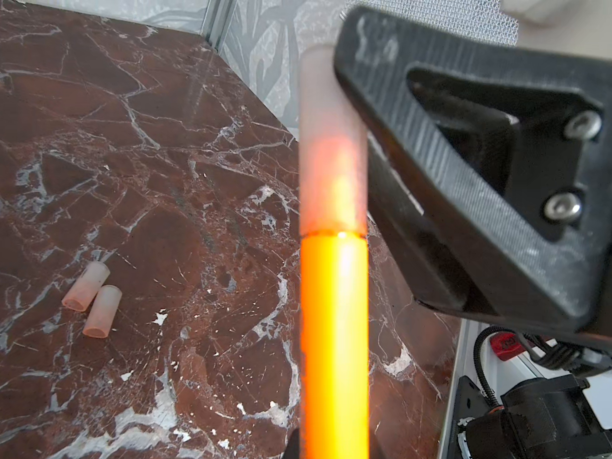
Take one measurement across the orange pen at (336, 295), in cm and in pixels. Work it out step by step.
Physical size ≈ 1.4 cm
Opposite edges: (301, 296), (367, 295)
Size in pixels = √((367 − 301)² + (296 − 295)²) = 66 px
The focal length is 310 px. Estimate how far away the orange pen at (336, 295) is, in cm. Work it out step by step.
Depth = focal length × physical size / size in pixels = 310 × 1.4 / 66 = 6.6 cm
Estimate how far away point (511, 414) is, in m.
0.33
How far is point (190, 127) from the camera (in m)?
0.42
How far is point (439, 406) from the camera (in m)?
0.41
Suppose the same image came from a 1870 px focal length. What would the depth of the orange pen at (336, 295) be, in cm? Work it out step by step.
Depth = focal length × physical size / size in pixels = 1870 × 1.4 / 66 = 39.7 cm
